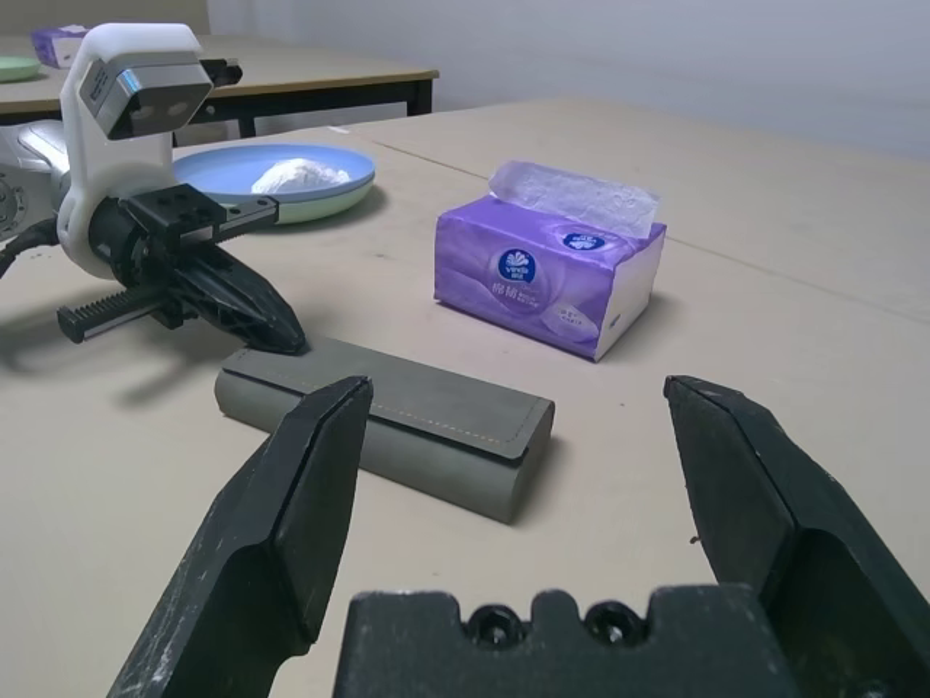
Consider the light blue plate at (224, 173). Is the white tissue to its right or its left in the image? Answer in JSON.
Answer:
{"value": "right"}
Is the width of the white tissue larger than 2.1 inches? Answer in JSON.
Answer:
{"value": false}
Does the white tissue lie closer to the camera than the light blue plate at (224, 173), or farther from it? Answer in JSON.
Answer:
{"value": "closer"}
